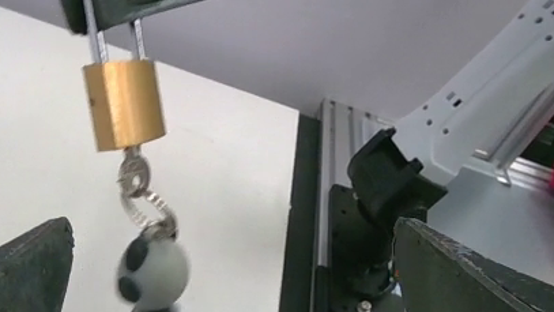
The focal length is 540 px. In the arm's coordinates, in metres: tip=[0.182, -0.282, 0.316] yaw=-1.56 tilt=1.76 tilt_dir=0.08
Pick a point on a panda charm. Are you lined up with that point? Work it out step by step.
Panda charm: pixel (150, 292)
Going straight down, the gripper lands: below the picture
Gap right in the picture ≈ -0.016 m
Gap up in the picture ≈ 0.009 m
Picture right, in the arm's axes = (cos(yaw), sin(yaw)) = (cos(-1.56), sin(-1.56)) = (0.011, -1.000)
Picture up, in the arm's axes = (-sin(yaw), cos(yaw)) = (1.000, 0.011)
Move = gap right × picture right + gap up × picture up = -0.016 × (0.011, -1.000) + 0.009 × (1.000, 0.011) = (0.009, 0.016) m
New position = tip + move = (0.182, -0.282) + (0.009, 0.016) = (0.191, -0.266) m
Length of the move = √(0.009² + 0.016²) = 0.018 m
Lined up (within 0.02 m)? 0.018 < 0.02, so yes
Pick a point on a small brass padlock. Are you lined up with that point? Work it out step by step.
Small brass padlock: pixel (123, 102)
Going straight down, the gripper lands: below the picture
Gap right in the picture ≈ -0.039 m
Gap up in the picture ≈ 0.032 m
Picture right, in the arm's axes = (cos(yaw), sin(yaw)) = (cos(-1.56), sin(-1.56)) = (0.011, -1.000)
Picture up, in the arm's axes = (-sin(yaw), cos(yaw)) = (1.000, 0.011)
Move = gap right × picture right + gap up × picture up = -0.039 × (0.011, -1.000) + 0.032 × (1.000, 0.011) = (0.032, 0.039) m
New position = tip + move = (0.182, -0.282) + (0.032, 0.039) = (0.214, -0.243) m
Length of the move = √(0.032² + 0.039²) = 0.050 m
Lined up (within 0.02 m)? 0.050 ≥ 0.02, so no
